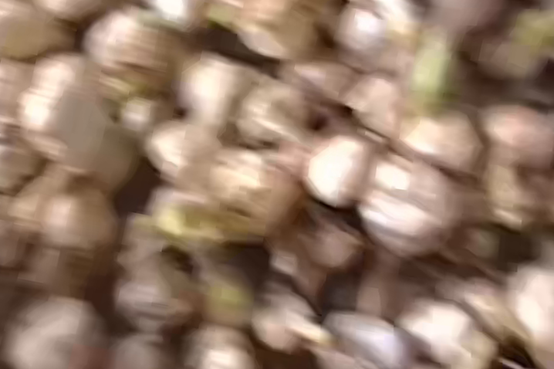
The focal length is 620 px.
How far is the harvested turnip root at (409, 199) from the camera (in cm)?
40.6
